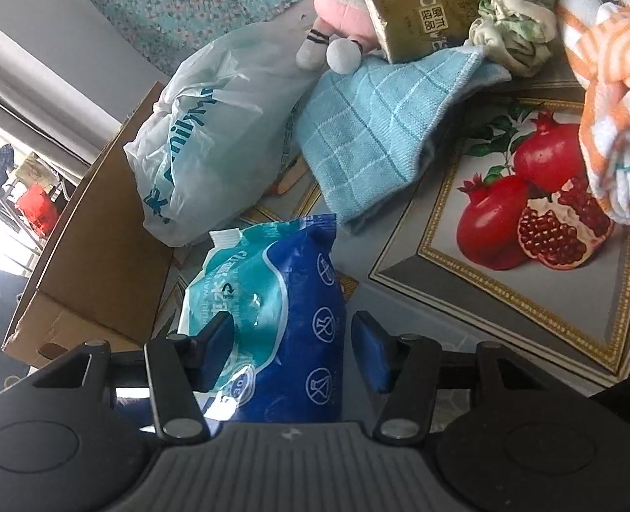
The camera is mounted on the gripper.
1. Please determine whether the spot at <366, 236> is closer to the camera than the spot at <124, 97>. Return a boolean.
true
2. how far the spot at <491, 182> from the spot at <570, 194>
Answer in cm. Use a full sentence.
The 3D distance between the spot at <491, 182> and the spot at <570, 194> comes to 4.3 cm.
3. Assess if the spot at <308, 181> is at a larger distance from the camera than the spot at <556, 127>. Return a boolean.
true
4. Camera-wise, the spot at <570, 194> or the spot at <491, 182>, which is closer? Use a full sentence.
In this photo, of the spot at <570, 194> and the spot at <491, 182>, the one closer to the camera is the spot at <570, 194>.
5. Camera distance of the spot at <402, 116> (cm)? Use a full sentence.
Measured from the camera, the spot at <402, 116> is 17.6 cm away.
